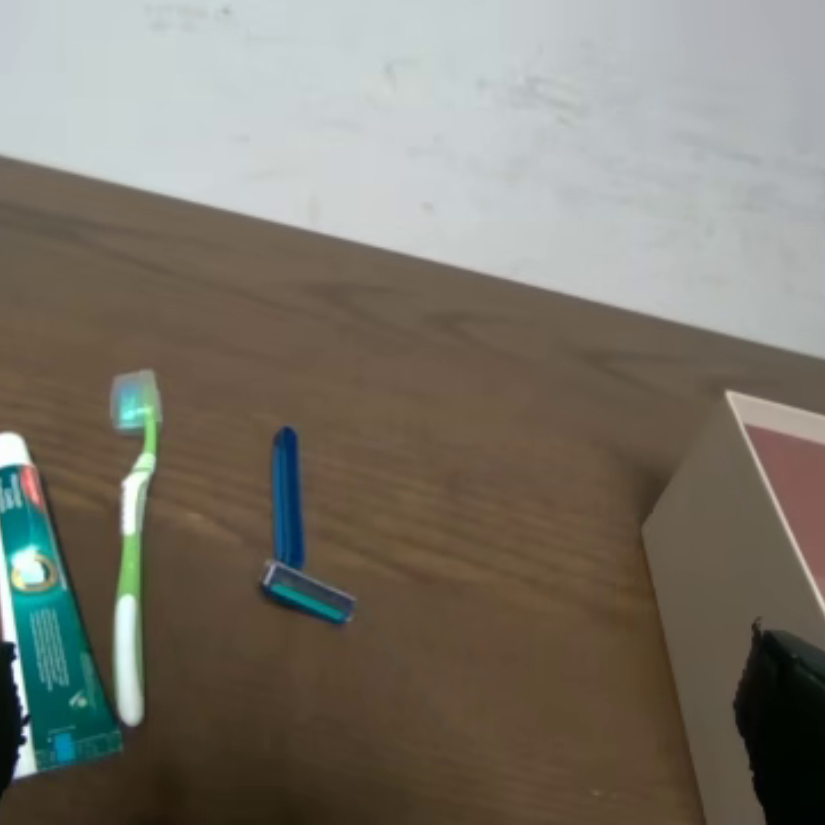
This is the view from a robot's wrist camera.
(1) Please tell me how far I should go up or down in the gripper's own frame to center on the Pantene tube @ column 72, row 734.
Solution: Down 12.4 cm.
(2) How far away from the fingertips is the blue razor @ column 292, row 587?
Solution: 21.2 cm.
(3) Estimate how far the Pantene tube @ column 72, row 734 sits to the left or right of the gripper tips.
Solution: Left 9.3 cm.
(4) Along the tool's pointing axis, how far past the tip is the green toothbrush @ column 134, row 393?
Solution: 26.6 cm.
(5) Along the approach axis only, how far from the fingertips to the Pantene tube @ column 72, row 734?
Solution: 9.6 cm.
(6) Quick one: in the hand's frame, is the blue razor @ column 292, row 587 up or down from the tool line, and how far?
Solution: Down 12.4 cm.
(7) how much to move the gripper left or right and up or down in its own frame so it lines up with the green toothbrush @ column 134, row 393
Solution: Left 11.6 cm and down 8.2 cm.
